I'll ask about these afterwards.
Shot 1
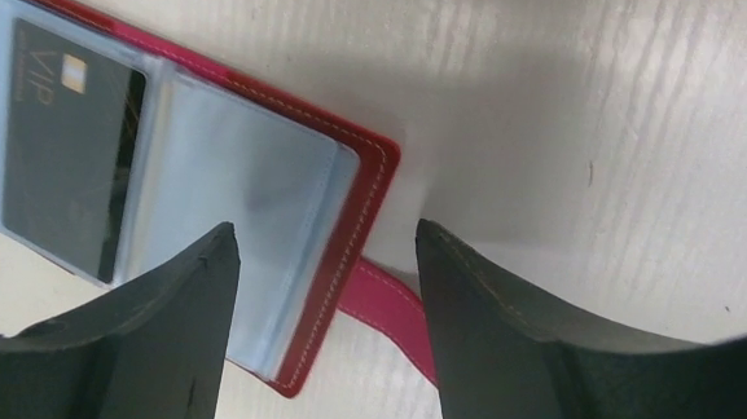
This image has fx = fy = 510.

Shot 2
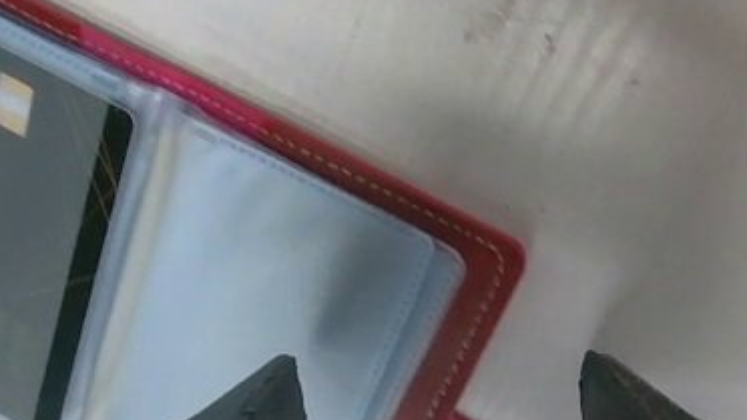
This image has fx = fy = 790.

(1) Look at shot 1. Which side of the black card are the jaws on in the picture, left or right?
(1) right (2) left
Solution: 1
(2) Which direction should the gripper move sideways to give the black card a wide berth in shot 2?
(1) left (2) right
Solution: 2
